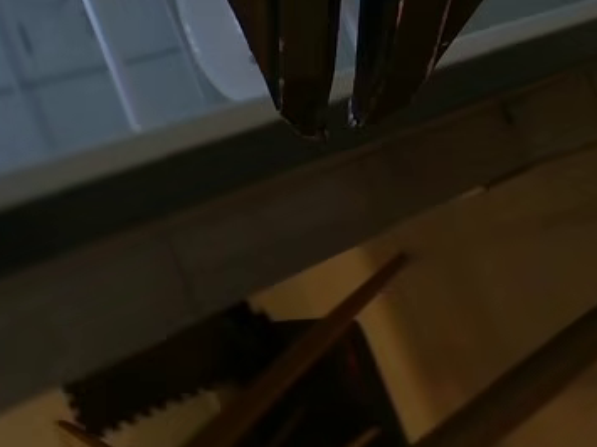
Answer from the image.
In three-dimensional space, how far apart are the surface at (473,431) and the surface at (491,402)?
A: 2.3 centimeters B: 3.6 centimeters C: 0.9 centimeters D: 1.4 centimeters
B: 3.6 centimeters
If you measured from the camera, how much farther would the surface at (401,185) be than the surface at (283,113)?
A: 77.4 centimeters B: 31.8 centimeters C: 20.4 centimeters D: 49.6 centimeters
A: 77.4 centimeters
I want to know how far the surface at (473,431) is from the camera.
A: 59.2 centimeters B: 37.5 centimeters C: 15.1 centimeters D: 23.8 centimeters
A: 59.2 centimeters
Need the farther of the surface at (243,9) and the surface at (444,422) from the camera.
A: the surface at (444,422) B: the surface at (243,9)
A: the surface at (444,422)
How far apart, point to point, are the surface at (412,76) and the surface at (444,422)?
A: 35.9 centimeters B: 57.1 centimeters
B: 57.1 centimeters
